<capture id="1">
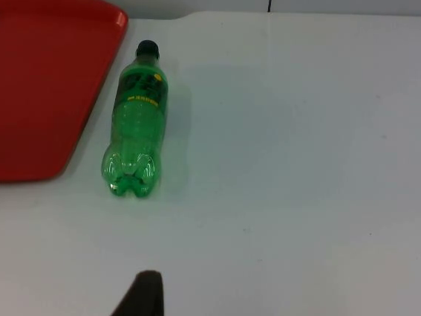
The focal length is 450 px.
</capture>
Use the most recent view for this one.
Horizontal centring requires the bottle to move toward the right.
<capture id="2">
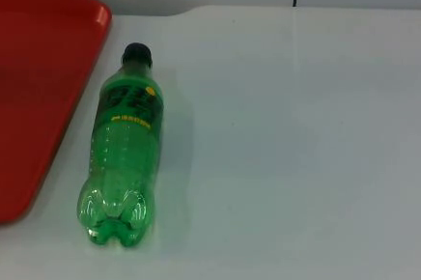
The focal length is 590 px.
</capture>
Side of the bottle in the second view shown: left.
